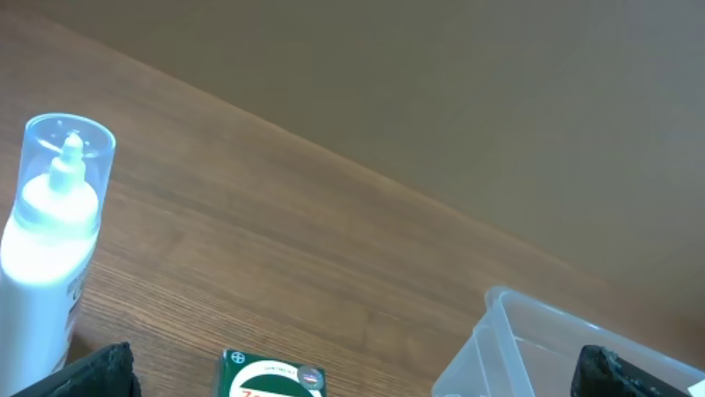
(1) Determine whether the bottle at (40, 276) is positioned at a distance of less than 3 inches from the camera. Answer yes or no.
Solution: no
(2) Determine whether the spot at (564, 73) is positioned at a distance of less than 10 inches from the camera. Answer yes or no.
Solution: no
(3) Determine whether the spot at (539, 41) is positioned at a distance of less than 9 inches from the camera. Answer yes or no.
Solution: no
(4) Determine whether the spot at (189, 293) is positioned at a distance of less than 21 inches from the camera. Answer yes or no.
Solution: yes
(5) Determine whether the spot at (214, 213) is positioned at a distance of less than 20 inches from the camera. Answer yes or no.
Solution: yes
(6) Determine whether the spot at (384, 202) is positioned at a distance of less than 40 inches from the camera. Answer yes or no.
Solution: yes
